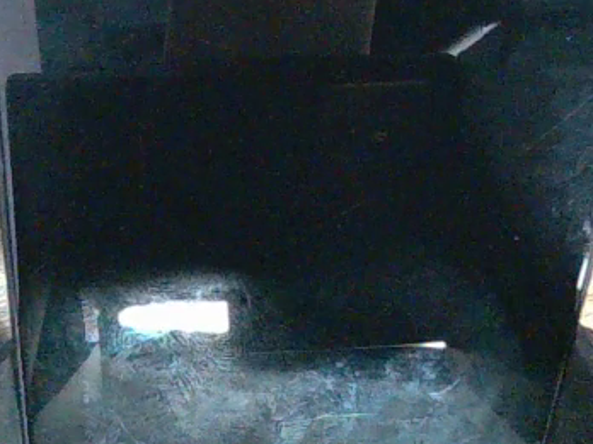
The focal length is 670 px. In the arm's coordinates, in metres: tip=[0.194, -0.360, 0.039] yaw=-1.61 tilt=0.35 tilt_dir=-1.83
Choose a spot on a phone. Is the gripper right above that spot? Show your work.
Phone: pixel (307, 155)
Spot straight below the gripper: (290, 371)
Offset right in the image ≈ 0.002 m
Offset up in the image ≈ 0.038 m
Image right, in the arm's axes = (cos(yaw), sin(yaw)) = (cos(-1.61), sin(-1.61)) = (-0.039, -0.999)
Image up, in the arm's axes = (-sin(yaw), cos(yaw)) = (0.999, -0.039)
Move = offset right × image right + offset up × image up = 0.002 × (-0.039, -0.999) + 0.038 × (0.999, -0.039) = (0.038, -0.003) m
Target = tip + move = (0.194, -0.360) + (0.038, -0.003) = (0.232, -0.363) m
Distance to move = √(0.038² + (-0.003)²) = 0.038 m
Lined up (within 0.02 m)? 0.038 ≥ 0.02, so no
